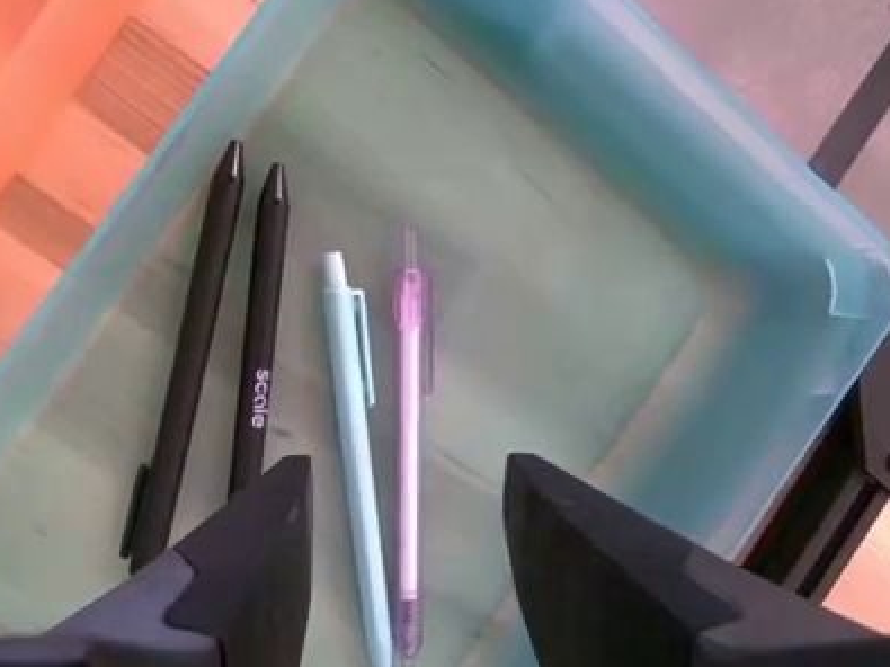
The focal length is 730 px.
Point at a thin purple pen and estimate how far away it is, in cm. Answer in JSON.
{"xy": [413, 282], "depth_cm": 23.9}
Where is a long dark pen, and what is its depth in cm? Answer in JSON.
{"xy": [158, 478], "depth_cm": 22.7}
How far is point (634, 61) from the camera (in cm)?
20.7
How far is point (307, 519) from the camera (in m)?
0.093
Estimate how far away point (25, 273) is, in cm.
22.2
